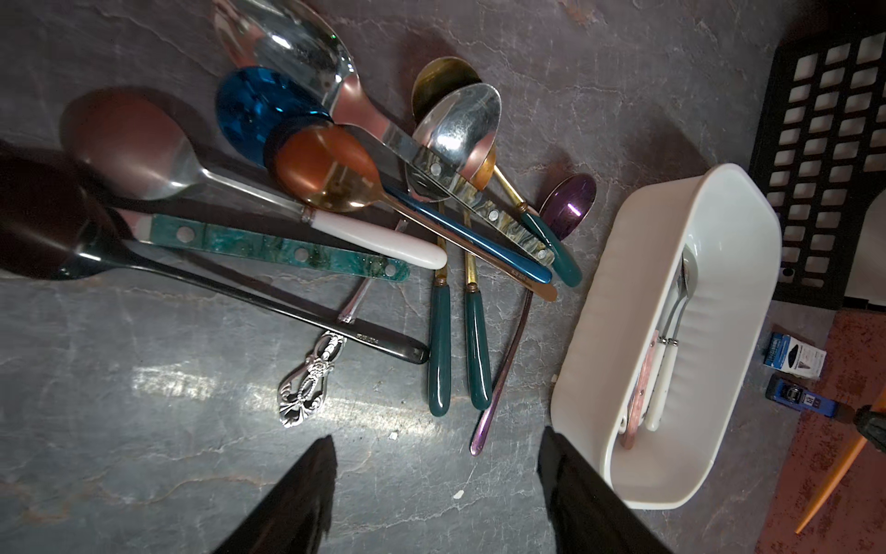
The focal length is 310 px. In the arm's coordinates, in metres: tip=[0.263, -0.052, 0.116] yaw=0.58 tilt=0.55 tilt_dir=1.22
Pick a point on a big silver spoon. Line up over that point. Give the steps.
Big silver spoon: pixel (124, 137)
Going straight down, the gripper lands at: (365, 342)
Offset right in the image ≈ -0.093 m
Offset up in the image ≈ 0.096 m
Image right, in the arm's axes = (cos(yaw), sin(yaw)) = (cos(0.58), sin(0.58)) = (0.836, 0.548)
Image up, in the arm's axes = (-sin(yaw), cos(yaw)) = (-0.548, 0.836)
Move = offset right × image right + offset up × image up = -0.093 × (0.836, 0.548) + 0.096 × (-0.548, 0.836) = (-0.130, 0.029) m
Goal = tip + move = (0.263, -0.052) + (-0.130, 0.029) = (0.133, -0.023) m
Length of the move = √((-0.130)² + 0.029²) = 0.133 m
Lined up to begin with (within 0.02 m)? 0.133 ≥ 0.02, so no
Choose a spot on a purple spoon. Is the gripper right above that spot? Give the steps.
Purple spoon: pixel (567, 204)
Going straight down, the gripper lands at: (365, 342)
Offset right in the image ≈ 0.139 m
Offset up in the image ≈ 0.077 m
Image right, in the arm's axes = (cos(yaw), sin(yaw)) = (cos(0.58), sin(0.58)) = (0.836, 0.548)
Image up, in the arm's axes = (-sin(yaw), cos(yaw)) = (-0.548, 0.836)
Move = offset right × image right + offset up × image up = 0.139 × (0.836, 0.548) + 0.077 × (-0.548, 0.836) = (0.074, 0.141) m
Goal = tip + move = (0.263, -0.052) + (0.074, 0.141) = (0.337, 0.089) m
Length of the move = √(0.074² + 0.141²) = 0.159 m
Lined up (within 0.02 m)? 0.159 ≥ 0.02, so no
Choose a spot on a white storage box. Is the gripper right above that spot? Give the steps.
White storage box: pixel (712, 212)
Going straight down, the gripper lands at: (365, 342)
Offset right in the image ≈ 0.324 m
Offset up in the image ≈ 0.075 m
Image right, in the arm's axes = (cos(yaw), sin(yaw)) = (cos(0.58), sin(0.58)) = (0.836, 0.548)
Image up, in the arm's axes = (-sin(yaw), cos(yaw)) = (-0.548, 0.836)
Move = offset right × image right + offset up × image up = 0.324 × (0.836, 0.548) + 0.075 × (-0.548, 0.836) = (0.230, 0.240) m
Goal = tip + move = (0.263, -0.052) + (0.230, 0.240) = (0.493, 0.188) m
Length of the move = √(0.230² + 0.240²) = 0.332 m
Lined up (within 0.02 m)? 0.332 ≥ 0.02, so no
